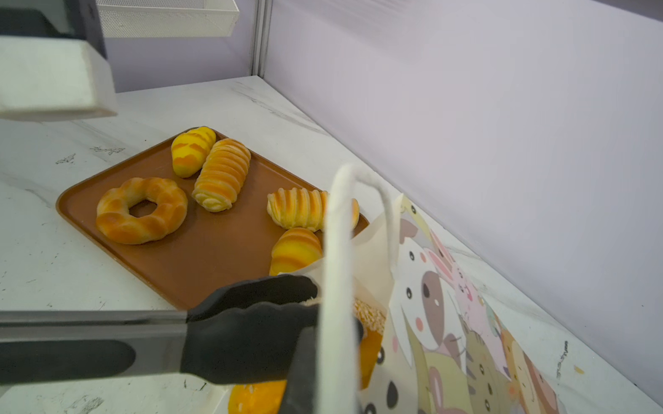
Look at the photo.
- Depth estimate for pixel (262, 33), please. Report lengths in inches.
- 28.7 inches
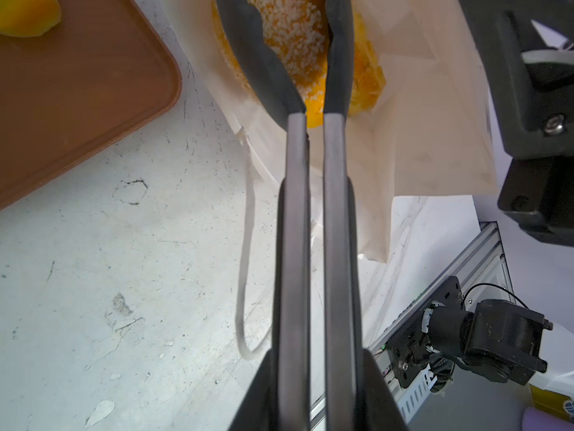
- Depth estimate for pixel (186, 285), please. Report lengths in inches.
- 10.5 inches
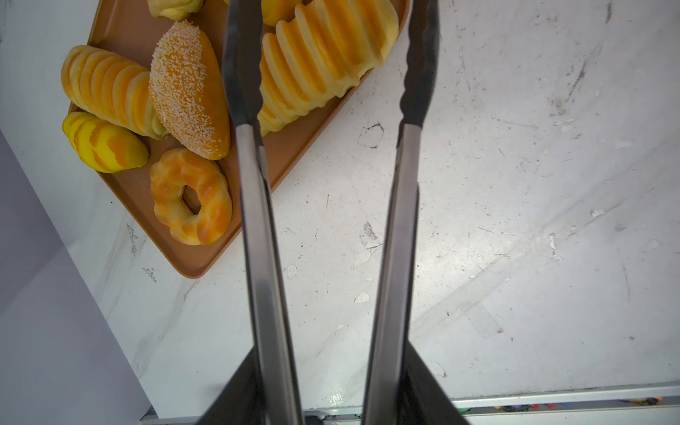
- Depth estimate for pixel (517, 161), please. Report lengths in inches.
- 7.3 inches
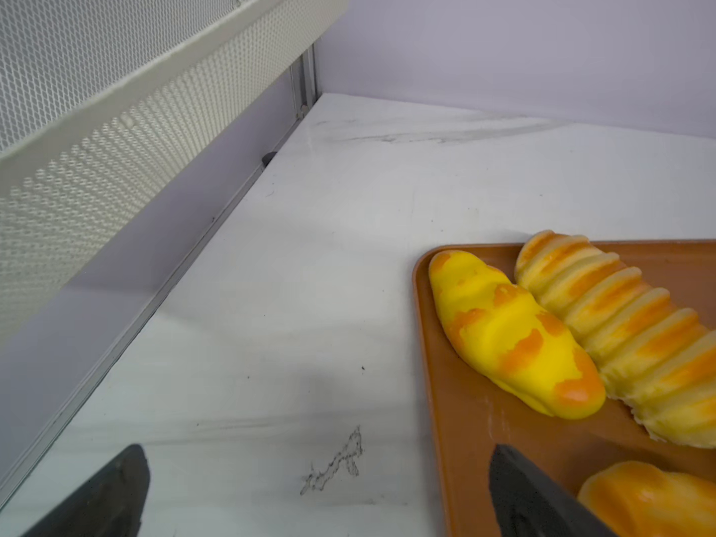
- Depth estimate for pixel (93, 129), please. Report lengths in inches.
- 3.3 inches
